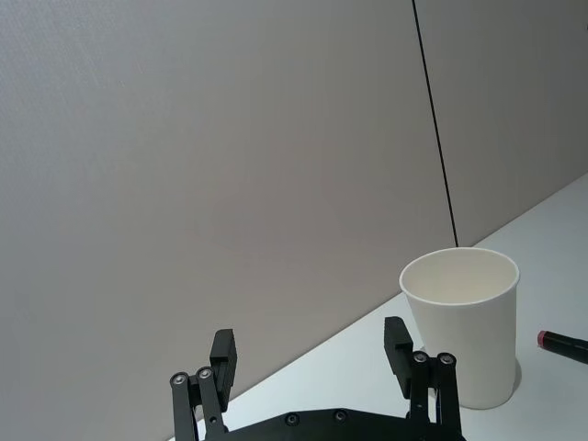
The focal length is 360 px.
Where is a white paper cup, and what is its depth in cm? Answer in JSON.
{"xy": [460, 289], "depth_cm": 32.8}
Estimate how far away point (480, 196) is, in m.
0.54
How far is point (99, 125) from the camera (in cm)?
29.7
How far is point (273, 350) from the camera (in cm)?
39.9
